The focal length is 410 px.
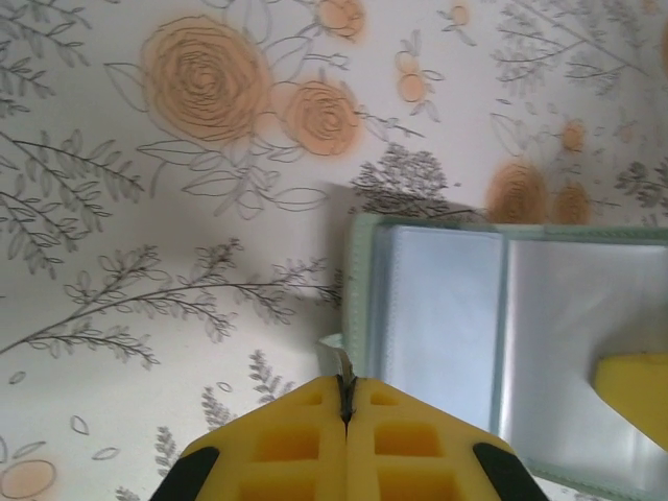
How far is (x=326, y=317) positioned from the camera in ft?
0.505

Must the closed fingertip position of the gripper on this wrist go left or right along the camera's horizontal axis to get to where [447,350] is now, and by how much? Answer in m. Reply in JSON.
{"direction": "right", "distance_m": 0.040}

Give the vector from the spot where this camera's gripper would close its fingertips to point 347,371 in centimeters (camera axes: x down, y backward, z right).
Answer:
(-0.6, -0.3, 0.0)

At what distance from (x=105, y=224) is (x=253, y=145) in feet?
0.171

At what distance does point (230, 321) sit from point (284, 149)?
62 millimetres

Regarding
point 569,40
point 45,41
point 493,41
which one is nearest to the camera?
point 45,41

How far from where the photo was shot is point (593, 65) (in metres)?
0.215

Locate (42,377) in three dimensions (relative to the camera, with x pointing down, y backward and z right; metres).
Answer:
(0.036, -0.115, -0.084)

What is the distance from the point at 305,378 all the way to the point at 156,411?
5.1 cm

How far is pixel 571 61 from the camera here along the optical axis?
0.207 metres

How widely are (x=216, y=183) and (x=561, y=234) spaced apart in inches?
5.21

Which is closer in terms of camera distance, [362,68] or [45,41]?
[45,41]

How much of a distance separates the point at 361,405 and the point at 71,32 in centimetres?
12.6

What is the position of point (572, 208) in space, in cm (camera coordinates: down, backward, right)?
(-2.3, -21.5, 12.5)

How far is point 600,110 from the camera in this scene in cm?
22.0

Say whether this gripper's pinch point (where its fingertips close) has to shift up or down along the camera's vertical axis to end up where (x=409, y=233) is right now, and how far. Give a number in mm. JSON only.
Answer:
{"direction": "up", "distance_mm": 41}

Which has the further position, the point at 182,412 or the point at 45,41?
the point at 182,412

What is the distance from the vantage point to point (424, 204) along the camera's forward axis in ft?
0.562

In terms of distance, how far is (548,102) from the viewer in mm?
201

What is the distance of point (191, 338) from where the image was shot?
0.435 ft

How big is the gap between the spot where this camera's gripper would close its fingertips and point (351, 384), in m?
0.009

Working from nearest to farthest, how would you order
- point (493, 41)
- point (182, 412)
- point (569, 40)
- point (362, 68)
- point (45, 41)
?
point (45, 41) → point (182, 412) → point (362, 68) → point (493, 41) → point (569, 40)

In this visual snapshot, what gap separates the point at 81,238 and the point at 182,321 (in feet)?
0.126

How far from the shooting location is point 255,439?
0.067 m

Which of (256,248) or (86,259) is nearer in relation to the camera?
(86,259)

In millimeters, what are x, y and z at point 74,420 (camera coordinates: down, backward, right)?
(50, -119, -78)

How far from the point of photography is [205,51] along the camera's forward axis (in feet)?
0.424
